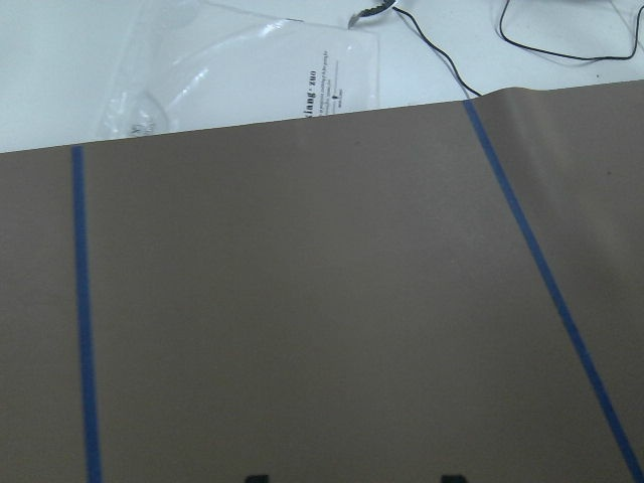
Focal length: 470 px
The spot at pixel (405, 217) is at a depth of forty-four centimetres.
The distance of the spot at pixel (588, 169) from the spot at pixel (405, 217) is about twenty-one centimetres.
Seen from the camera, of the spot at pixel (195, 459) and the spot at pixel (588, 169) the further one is the spot at pixel (588, 169).
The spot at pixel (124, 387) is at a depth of thirty-five centimetres.
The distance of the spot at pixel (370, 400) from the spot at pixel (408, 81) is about forty-six centimetres.
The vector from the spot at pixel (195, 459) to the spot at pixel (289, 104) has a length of forty-three centimetres.
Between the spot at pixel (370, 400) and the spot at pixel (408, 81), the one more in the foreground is the spot at pixel (370, 400).
